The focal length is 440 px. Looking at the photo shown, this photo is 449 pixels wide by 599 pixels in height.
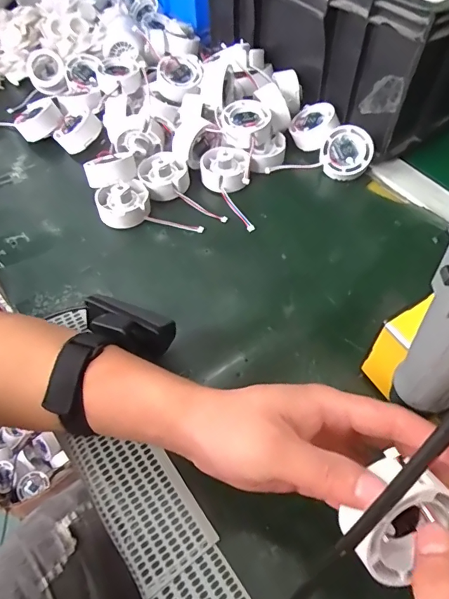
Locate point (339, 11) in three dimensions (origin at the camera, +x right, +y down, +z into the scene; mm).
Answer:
(118, -294, 438)

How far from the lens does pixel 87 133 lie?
0.501 metres

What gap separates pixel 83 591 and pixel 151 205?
40.7cm

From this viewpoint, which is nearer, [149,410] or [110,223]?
[149,410]

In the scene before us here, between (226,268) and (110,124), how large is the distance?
23.5cm

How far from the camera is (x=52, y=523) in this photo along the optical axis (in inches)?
19.38

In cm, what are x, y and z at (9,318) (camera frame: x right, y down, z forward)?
(-16.0, 1.4, 32.6)

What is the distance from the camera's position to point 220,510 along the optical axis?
307 mm

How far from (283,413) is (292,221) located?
27.7 centimetres

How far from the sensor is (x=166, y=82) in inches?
21.06

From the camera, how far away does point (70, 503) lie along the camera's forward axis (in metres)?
0.510

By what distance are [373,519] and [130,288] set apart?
0.311 metres

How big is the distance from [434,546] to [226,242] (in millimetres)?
313

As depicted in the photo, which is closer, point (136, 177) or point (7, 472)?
point (136, 177)

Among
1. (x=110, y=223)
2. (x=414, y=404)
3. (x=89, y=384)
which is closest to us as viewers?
(x=414, y=404)

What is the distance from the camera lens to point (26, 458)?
85.3cm

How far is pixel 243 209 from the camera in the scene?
0.477m

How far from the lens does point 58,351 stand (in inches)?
11.83

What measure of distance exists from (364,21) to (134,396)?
0.410 metres

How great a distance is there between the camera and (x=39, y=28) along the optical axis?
640 millimetres

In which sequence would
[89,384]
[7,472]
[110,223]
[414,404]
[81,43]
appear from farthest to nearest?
1. [7,472]
2. [81,43]
3. [110,223]
4. [89,384]
5. [414,404]

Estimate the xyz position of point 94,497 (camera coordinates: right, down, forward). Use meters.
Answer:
(-0.091, 0.138, 0.313)

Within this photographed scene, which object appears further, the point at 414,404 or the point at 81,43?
the point at 81,43
